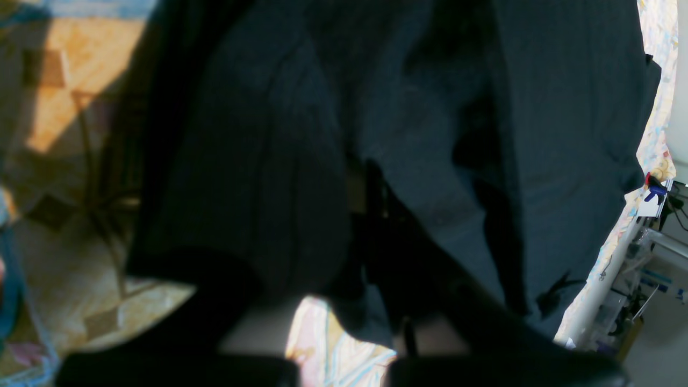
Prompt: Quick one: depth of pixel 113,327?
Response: Maybe 8 centimeters.

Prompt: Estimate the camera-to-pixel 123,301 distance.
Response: Somewhere near 8 centimeters.

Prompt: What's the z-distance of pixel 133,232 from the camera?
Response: Roughly 8 centimeters from the viewpoint.

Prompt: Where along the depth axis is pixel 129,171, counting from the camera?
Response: I'd say 7 centimeters.

